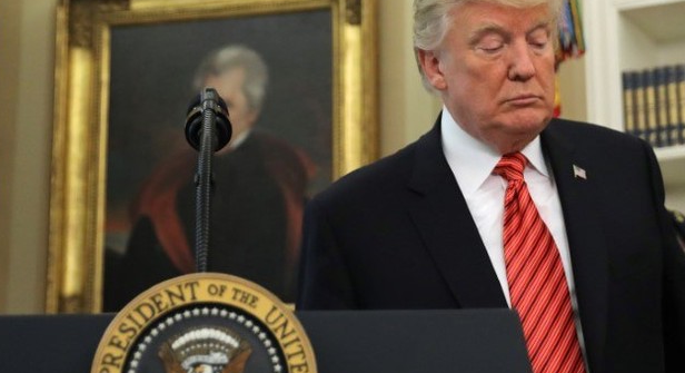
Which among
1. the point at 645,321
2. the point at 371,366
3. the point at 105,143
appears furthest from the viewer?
the point at 105,143

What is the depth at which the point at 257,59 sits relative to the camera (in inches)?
198

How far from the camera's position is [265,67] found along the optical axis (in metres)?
5.02

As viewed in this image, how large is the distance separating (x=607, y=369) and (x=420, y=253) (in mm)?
319

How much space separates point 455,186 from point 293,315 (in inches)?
32.8

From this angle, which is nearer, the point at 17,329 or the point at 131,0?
the point at 17,329

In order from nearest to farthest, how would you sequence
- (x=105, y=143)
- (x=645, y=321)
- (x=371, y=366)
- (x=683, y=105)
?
1. (x=371, y=366)
2. (x=645, y=321)
3. (x=683, y=105)
4. (x=105, y=143)

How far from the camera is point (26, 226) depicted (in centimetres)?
523

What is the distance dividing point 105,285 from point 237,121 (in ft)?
2.58

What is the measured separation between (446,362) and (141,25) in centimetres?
412

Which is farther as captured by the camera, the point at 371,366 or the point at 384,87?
the point at 384,87

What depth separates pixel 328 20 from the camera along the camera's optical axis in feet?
16.3

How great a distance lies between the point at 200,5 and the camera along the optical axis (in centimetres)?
513

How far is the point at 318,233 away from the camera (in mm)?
2045

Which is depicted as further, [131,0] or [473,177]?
[131,0]

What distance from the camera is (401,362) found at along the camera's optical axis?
49.8 inches

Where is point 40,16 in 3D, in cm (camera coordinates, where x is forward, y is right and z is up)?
(538, -121, 68)

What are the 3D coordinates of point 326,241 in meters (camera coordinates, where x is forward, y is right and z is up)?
(2.03, -0.02, -0.08)

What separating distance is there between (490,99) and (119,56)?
340 centimetres

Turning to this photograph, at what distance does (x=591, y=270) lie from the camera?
188 centimetres

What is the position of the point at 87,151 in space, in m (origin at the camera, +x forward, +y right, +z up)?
(5.14, -0.98, 0.13)

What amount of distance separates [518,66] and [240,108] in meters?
3.11

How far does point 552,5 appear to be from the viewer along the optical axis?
2.00 metres
